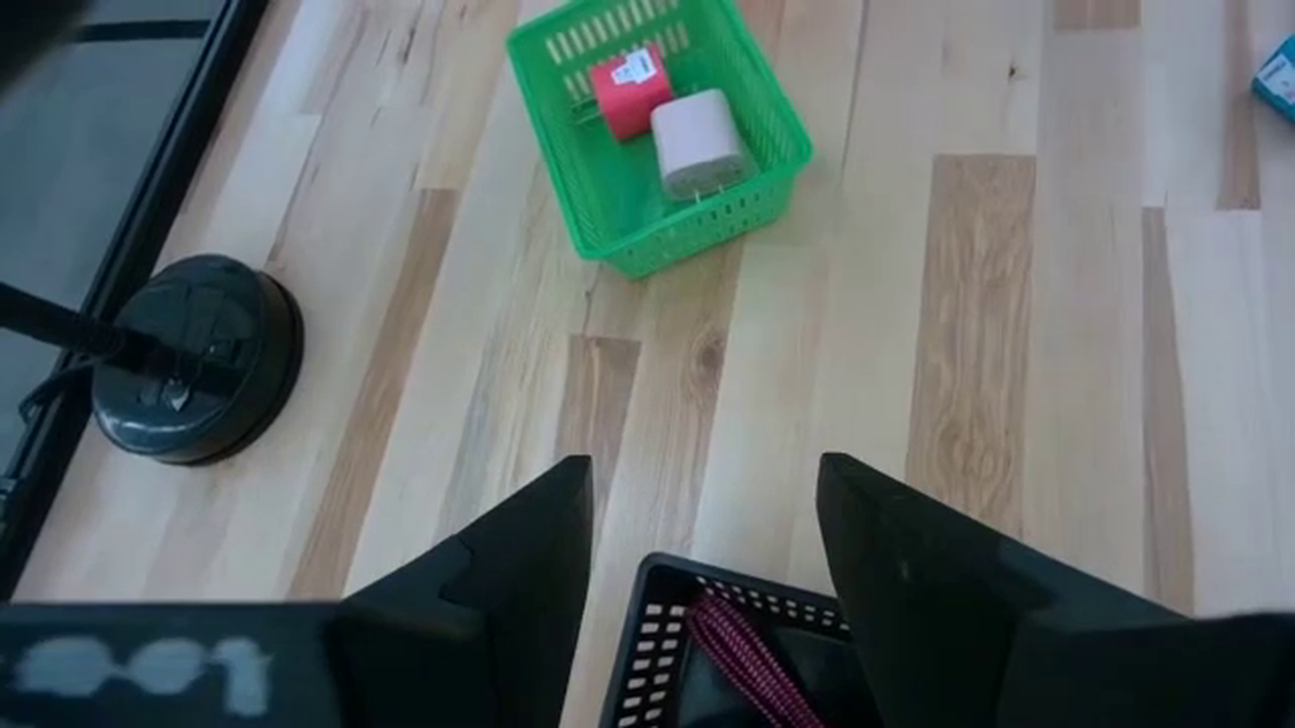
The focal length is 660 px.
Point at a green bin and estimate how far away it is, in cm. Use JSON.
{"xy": [628, 199], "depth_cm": 36.5}
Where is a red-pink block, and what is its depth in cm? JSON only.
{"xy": [632, 89], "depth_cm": 35.2}
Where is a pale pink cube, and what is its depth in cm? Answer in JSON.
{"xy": [701, 138], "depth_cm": 33.1}
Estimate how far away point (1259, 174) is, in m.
0.29
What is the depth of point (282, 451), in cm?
37.6
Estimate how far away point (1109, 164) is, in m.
0.31
